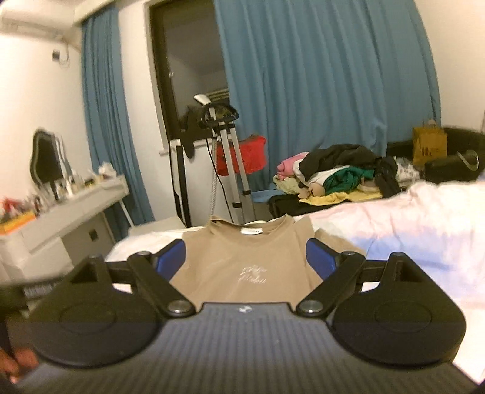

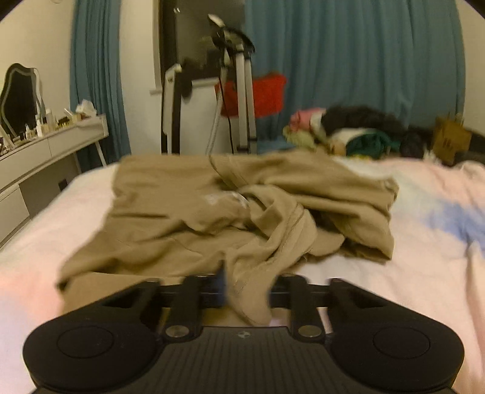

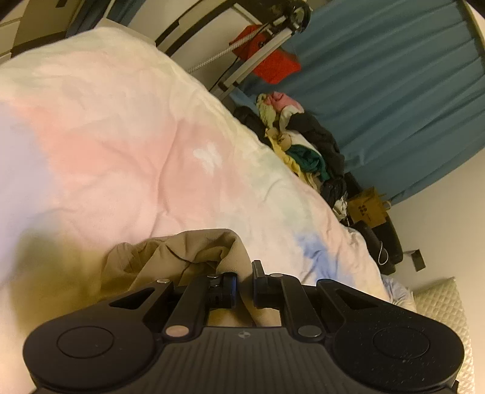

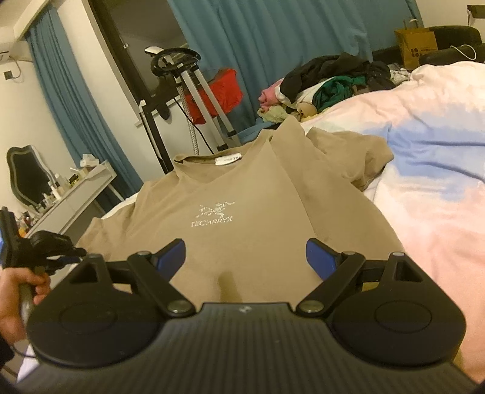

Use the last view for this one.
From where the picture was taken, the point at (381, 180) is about 22cm away.
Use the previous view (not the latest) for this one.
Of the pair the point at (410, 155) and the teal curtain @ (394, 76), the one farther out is the point at (410, 155).
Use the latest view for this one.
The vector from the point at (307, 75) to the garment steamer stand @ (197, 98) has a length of 54cm.
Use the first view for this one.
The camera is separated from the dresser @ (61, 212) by 105cm.
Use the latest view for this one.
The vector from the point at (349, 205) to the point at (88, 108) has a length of 202cm.
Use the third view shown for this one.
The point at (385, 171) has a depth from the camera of 151cm.
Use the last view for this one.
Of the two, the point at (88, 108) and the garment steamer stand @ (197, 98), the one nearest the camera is the garment steamer stand @ (197, 98).
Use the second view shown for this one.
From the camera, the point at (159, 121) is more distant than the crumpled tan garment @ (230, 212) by 133cm.
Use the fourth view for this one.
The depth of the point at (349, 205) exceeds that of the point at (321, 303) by 15cm.
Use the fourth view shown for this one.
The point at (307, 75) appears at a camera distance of 96cm.
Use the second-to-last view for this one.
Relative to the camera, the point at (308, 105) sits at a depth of 139cm.
